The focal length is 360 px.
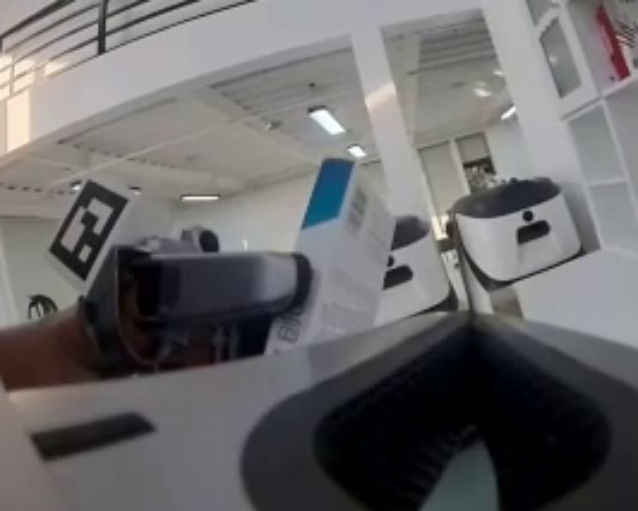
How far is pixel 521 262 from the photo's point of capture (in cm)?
144.2

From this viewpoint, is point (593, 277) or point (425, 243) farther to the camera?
point (425, 243)

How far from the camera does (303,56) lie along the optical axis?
2.519 m

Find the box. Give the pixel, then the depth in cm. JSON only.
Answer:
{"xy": [344, 241], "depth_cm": 19.0}

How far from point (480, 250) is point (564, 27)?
1.051m

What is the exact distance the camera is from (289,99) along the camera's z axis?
12.811 ft

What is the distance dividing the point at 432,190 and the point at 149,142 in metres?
4.018

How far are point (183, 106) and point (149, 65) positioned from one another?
0.931 m

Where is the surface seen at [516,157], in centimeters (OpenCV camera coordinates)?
(303.4, -146.7, 500.3)

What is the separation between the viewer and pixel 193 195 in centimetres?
667.3

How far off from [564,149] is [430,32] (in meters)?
1.783

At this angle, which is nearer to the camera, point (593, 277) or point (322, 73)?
point (593, 277)

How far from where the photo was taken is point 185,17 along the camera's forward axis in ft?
8.939

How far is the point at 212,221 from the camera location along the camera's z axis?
7096 mm

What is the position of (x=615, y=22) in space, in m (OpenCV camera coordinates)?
(0.739, -0.595, 0.593)

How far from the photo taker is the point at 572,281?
36.53 inches

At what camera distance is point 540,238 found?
4.626 feet

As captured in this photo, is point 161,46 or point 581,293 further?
point 161,46
